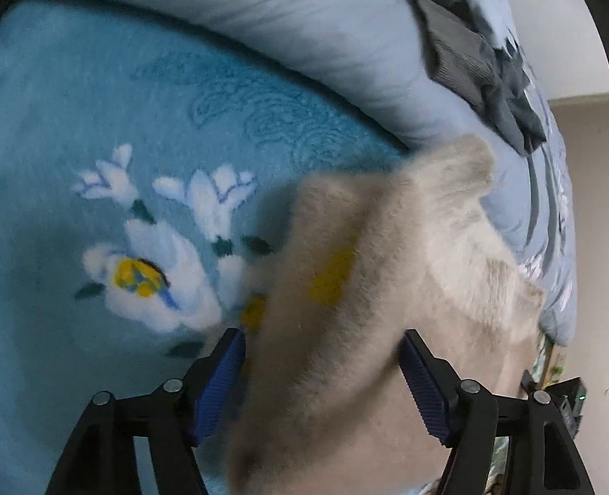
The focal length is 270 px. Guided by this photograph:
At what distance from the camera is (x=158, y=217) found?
95 mm

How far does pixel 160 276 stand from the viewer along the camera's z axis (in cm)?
9.6

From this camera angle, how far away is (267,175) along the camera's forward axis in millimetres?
116

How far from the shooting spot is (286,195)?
0.12m

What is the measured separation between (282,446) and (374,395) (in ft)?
0.15

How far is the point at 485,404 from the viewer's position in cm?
5.5

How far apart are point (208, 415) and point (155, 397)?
0.02m

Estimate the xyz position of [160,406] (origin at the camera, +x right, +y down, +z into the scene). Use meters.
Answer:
(-0.044, 0.046, 0.061)

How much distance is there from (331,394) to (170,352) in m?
0.07

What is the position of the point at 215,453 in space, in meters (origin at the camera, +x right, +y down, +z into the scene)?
(-0.047, 0.103, 0.100)

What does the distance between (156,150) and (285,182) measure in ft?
0.20

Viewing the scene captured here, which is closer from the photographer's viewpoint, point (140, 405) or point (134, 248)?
point (140, 405)

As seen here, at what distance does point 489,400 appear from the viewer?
2.23 inches

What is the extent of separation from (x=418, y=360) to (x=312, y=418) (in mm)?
46

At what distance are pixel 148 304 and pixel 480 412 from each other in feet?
0.40

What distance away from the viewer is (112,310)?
0.09 m

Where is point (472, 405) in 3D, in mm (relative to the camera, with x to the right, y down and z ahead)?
(49, 46, 57)

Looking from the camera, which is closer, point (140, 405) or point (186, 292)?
point (140, 405)

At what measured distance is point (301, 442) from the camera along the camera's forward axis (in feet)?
0.28

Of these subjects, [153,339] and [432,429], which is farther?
[153,339]

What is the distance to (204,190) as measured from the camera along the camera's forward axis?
0.337 ft
